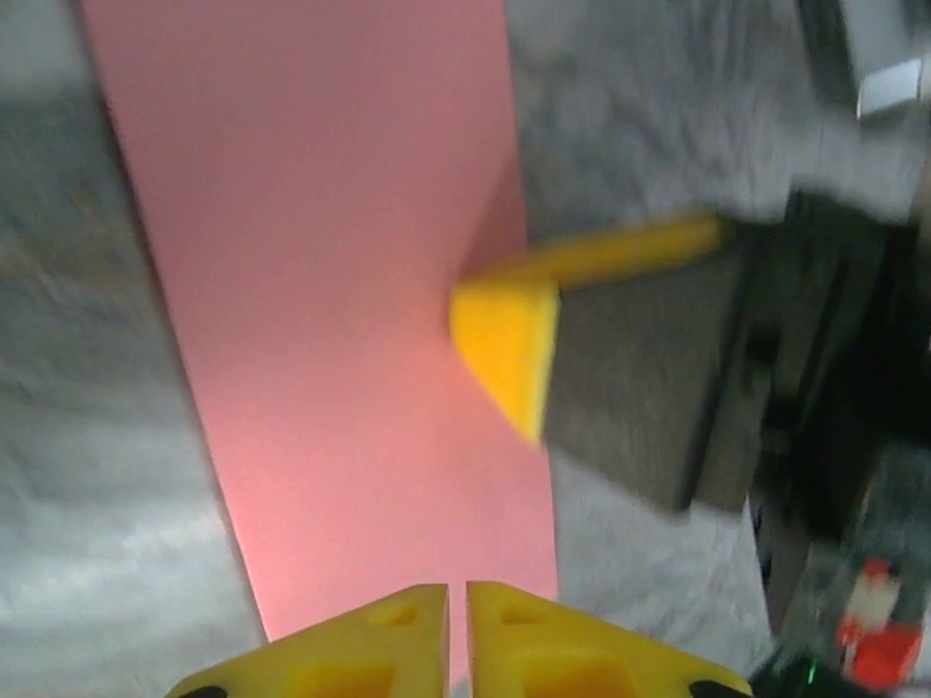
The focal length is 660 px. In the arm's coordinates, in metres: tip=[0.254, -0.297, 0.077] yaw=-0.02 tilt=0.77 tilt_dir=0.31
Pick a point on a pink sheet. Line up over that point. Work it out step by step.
Pink sheet: pixel (313, 115)
Going straight down, the gripper lands at: (249, 486)
Error right in the image ~ 0.018 m
Error up in the image ~ 0.075 m
Image right, in the arm's axes = (cos(yaw), sin(yaw)) = (cos(-0.02), sin(-0.02)) = (1.000, -0.020)
Image up, in the arm's axes = (-sin(yaw), cos(yaw)) = (0.020, 1.000)
Move = error right * image right + error up * image up = 0.018 * (1.000, -0.020) + 0.075 * (0.020, 1.000) = (0.019, 0.075) m
Target = tip + move = (0.254, -0.297) + (0.019, 0.075) = (0.273, -0.222) m
Distance to move = sqrt(0.019**2 + 0.075**2) = 0.077 m
Lined up already (within 0.02 m)? 0.077 >= 0.02, so no
